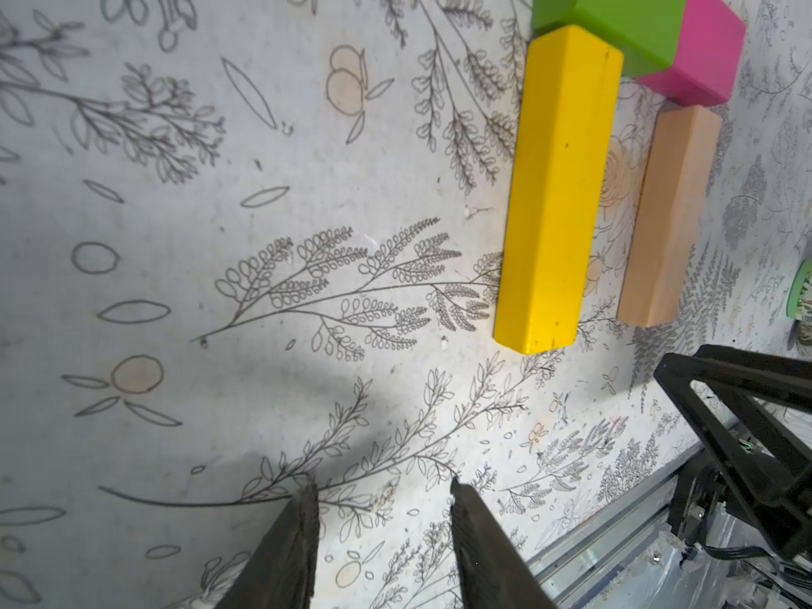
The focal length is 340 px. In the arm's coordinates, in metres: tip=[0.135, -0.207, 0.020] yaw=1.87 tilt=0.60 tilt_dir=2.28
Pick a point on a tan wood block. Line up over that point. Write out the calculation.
Tan wood block: pixel (667, 216)
Going straight down, the gripper lands at: (353, 468)
Gap right in the image ≈ 0.152 m
Gap up in the image ≈ 0.070 m
Image right, in the arm's axes = (cos(yaw), sin(yaw)) = (cos(1.87), sin(1.87)) = (-0.295, 0.956)
Image up, in the arm's axes = (-sin(yaw), cos(yaw)) = (-0.956, -0.295)
Move = gap right × image right + gap up × image up = 0.152 × (-0.295, 0.956) + 0.070 × (-0.956, -0.295) = (-0.112, 0.125) m
Goal = tip + move = (0.135, -0.207) + (-0.112, 0.125) = (0.023, -0.082) m
Distance to move = √((-0.112)² + 0.125²) = 0.168 m
Already lined up (within 0.02 m)? 0.168 ≥ 0.02, so no
